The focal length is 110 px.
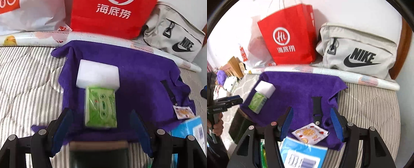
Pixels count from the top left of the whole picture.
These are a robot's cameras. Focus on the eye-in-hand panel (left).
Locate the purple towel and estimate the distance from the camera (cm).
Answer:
[143,85], 26.9 cm

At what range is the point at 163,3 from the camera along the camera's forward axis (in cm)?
26.2

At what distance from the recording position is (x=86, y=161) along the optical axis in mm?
108

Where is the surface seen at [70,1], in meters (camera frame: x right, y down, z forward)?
(-0.093, -0.233, 0.241)

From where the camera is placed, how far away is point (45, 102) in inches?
7.40

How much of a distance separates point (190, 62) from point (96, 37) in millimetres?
451

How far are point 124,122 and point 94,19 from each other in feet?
0.902

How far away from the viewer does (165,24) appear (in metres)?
0.301

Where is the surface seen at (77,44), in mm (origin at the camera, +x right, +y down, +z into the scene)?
(-58, -86, 230)

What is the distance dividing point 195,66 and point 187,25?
21.5 cm

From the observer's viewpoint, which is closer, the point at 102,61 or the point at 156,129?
the point at 156,129

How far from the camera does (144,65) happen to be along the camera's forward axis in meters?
0.301

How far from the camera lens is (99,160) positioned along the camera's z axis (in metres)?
0.111

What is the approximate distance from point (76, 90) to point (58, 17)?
0.206m

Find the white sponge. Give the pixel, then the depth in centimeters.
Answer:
(98, 74), 20.7 centimeters

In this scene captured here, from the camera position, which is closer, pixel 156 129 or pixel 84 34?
pixel 156 129

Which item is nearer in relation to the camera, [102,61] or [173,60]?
[102,61]

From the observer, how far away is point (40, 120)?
0.169 meters

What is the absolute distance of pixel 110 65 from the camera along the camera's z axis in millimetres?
228
